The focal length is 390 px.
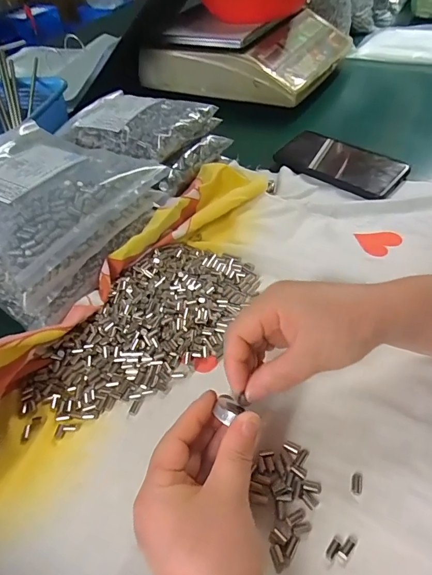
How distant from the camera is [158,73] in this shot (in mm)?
722

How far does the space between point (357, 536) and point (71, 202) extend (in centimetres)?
33.7

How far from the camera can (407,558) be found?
23.1 centimetres

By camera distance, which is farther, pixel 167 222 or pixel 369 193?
pixel 369 193

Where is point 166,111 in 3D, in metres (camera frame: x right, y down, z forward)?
(-0.061, -0.214, 0.477)

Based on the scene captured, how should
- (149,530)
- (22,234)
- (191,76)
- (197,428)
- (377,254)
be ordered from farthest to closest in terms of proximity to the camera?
(191,76) > (377,254) > (22,234) > (197,428) > (149,530)

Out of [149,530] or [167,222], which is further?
[167,222]

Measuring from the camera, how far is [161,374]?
0.34 m

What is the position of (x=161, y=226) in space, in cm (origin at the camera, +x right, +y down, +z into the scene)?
(-5.8, -6.5, 41.8)

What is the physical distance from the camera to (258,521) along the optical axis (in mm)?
254

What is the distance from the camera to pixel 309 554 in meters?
0.24

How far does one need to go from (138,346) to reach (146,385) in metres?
0.04

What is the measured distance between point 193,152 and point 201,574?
43.3cm

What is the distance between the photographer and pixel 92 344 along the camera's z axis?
358 millimetres

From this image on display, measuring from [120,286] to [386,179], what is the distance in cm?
34.0

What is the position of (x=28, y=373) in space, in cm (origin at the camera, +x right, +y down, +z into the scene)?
(-16.5, 7.6, 34.5)

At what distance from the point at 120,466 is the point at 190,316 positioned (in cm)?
13.9

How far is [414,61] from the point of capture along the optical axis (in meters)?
0.73

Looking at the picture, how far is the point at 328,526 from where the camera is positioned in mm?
249

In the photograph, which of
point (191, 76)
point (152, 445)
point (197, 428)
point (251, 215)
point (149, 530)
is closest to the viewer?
point (149, 530)

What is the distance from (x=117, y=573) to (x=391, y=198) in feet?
1.45

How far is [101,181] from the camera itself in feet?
1.23

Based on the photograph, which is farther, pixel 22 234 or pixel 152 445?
pixel 22 234
